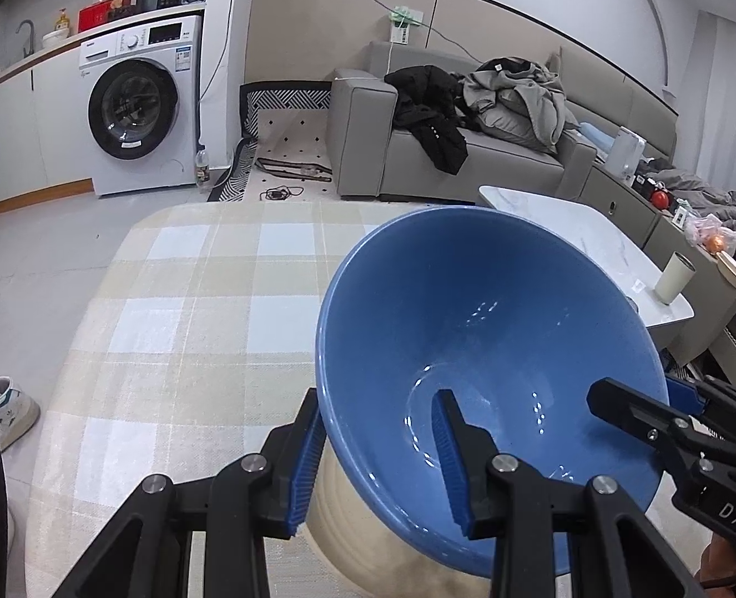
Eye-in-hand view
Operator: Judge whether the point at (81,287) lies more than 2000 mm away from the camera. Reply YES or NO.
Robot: NO
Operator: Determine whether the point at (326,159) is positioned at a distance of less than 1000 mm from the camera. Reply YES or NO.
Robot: NO
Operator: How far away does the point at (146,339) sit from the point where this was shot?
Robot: 387 mm
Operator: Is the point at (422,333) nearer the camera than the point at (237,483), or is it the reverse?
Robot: the point at (237,483)
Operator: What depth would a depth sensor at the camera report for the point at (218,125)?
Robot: 1626 mm
